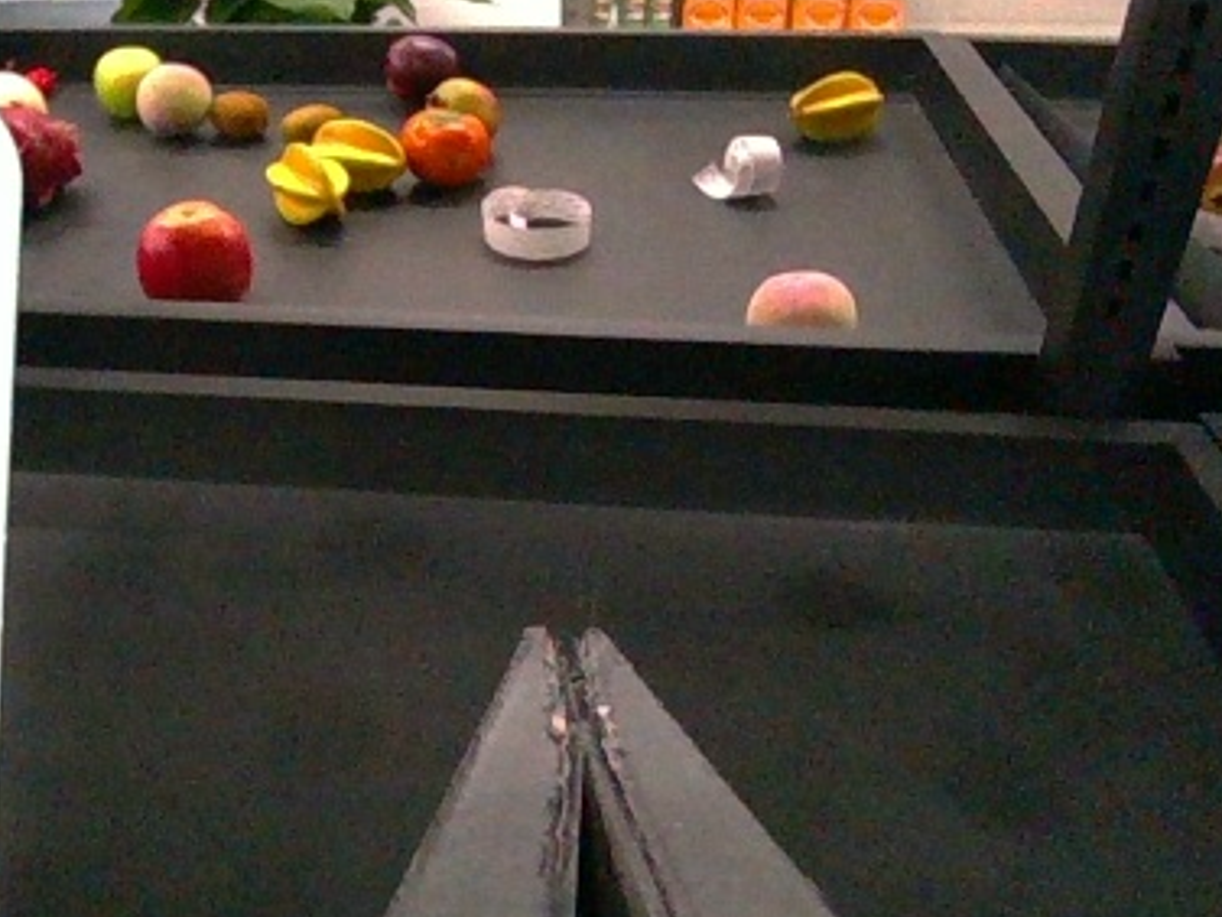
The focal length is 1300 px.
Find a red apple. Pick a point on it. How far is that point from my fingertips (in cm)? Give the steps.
Where the fingertips would meet: pixel (529, 661), depth ≈ 10.0 cm
Red apple: pixel (190, 248), depth ≈ 109.0 cm
Ahead = object depth − fingertip depth = 109.0 − 10.0 = 99.0 cm
Right of the fingertips ≈ -20.8 cm
Down from the fingertips ≈ -12.5 cm
Total distance = √(ahead² + right² + down²) = √(99.0² + (-20.8)² + (-12.5)²) = 101.9 cm
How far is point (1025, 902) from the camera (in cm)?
57.8
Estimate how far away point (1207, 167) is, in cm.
72.9
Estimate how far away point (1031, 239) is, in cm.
110.8
